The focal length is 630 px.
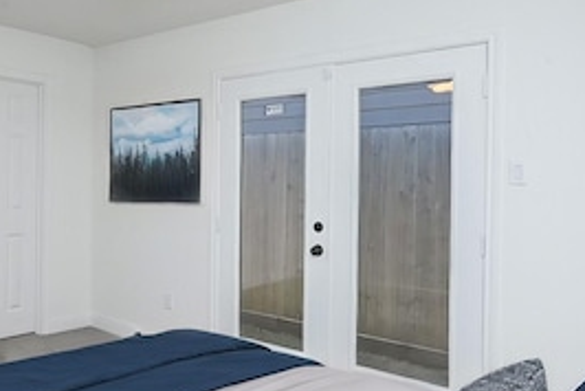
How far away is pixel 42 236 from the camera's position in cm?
517

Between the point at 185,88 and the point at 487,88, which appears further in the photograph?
the point at 185,88

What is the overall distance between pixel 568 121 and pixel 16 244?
4104 millimetres

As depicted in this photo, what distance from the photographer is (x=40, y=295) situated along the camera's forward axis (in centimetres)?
516

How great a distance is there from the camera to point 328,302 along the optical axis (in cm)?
415

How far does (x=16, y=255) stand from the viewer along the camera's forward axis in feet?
16.5

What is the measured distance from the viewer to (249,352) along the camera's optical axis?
2.51 meters

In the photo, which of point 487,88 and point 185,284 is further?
point 185,284

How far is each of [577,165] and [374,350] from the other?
1.60 m

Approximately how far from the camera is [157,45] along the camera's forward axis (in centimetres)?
508

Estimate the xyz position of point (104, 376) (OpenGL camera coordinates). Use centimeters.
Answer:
(-62, -60, -203)

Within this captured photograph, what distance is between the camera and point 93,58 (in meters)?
5.53

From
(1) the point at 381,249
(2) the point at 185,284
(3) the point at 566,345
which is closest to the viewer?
(3) the point at 566,345

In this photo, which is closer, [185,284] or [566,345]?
[566,345]

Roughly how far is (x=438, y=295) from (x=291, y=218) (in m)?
1.13

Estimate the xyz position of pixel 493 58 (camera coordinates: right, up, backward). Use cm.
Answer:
(107, 74, -352)

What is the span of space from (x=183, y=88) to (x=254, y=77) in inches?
26.9

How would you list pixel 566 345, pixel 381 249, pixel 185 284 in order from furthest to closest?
pixel 185 284
pixel 381 249
pixel 566 345

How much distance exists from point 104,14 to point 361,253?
2501 mm

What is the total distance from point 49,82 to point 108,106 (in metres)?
0.53

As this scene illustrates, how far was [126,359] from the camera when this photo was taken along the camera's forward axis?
2247 millimetres

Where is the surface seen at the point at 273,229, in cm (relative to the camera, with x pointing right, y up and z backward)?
(-15, -24, -445)

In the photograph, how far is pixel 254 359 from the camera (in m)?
2.41
